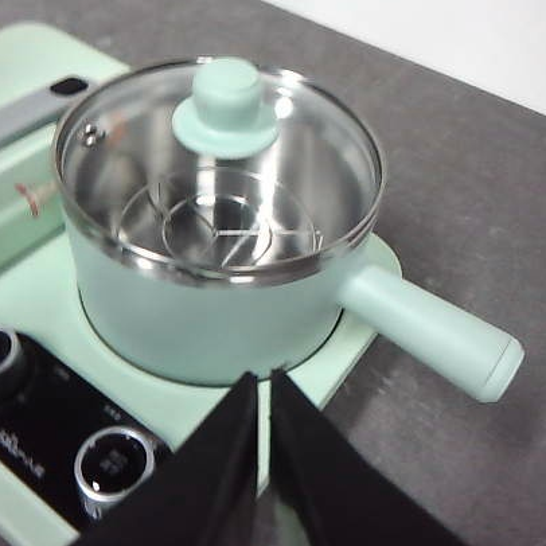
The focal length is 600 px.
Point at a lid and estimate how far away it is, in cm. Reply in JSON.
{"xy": [147, 170], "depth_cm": 31.9}
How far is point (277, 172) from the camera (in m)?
0.338
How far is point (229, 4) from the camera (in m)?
0.706
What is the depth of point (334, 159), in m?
0.319
